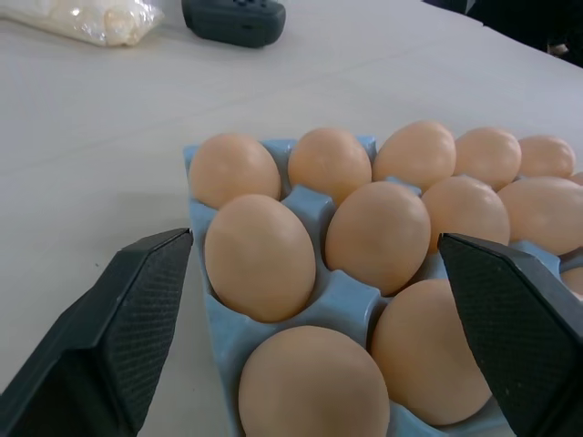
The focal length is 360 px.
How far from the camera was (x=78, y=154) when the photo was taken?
0.200 metres

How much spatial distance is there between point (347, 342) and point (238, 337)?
0.032 m

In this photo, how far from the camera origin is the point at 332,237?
0.444ft

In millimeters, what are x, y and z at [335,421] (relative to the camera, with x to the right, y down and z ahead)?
(11, 50, 88)

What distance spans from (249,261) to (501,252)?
0.068 metres

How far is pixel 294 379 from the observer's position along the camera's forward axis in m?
0.091

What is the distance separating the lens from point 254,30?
32.8 centimetres

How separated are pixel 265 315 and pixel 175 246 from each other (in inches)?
1.47

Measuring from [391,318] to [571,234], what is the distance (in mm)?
100

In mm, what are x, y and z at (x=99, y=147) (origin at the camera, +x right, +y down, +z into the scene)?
(-111, -43, 207)

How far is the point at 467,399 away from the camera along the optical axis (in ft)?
0.315

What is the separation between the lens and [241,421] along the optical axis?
0.098 meters

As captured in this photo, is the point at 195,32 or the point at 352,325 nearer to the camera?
the point at 352,325

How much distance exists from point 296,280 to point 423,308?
40mm

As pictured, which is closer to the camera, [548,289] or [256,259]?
[548,289]

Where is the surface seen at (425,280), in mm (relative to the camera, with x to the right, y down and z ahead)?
(46, 20, 122)

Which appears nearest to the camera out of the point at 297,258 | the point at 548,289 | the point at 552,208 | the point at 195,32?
the point at 548,289

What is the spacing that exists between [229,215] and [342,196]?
0.057 meters

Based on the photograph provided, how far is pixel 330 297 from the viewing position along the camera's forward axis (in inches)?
4.62

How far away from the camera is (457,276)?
0.092m

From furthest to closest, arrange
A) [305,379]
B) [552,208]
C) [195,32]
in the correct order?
[195,32]
[552,208]
[305,379]

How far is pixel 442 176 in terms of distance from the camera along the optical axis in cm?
16.9

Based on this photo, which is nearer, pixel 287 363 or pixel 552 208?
pixel 287 363
